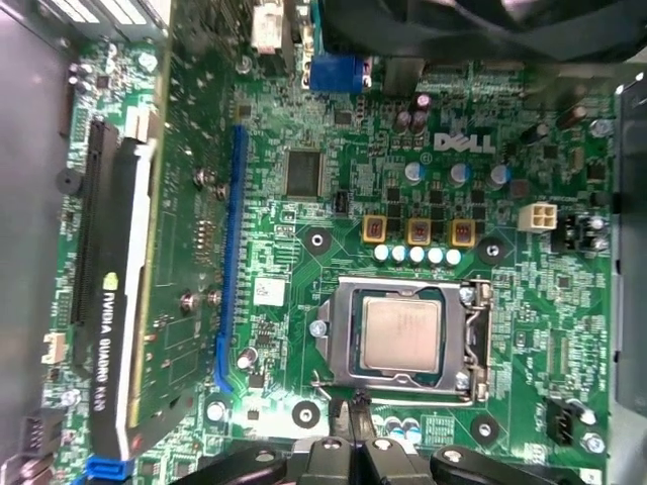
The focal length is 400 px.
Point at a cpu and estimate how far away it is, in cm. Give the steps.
Position in the image: (403, 336)
Edges: (362, 333), (440, 337)
Span in the image = √((440 − 362)² + (337 − 333)²) = 78 px
Real span ≈ 3.2 cm
Depth = focal length × real span ÷ span in the image = 400 × 3.2 ÷ 78 = 16.4 cm
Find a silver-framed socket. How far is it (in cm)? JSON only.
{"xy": [475, 338], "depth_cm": 16.7}
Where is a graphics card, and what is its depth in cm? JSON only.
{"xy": [116, 304], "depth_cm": 10.6}
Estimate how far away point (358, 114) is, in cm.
17.8
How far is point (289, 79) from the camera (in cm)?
18.1
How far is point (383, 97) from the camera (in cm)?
17.8
